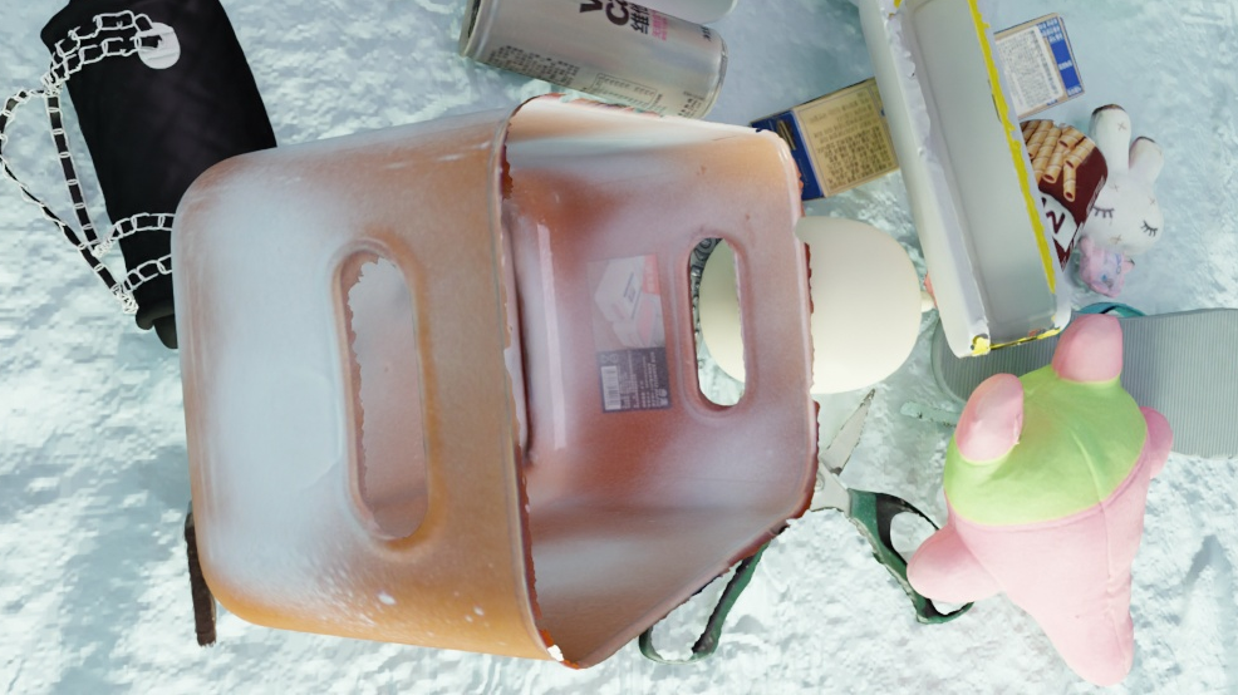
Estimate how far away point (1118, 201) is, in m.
0.734
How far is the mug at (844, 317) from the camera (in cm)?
62.1
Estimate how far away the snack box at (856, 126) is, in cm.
69.0
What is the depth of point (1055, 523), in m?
0.621
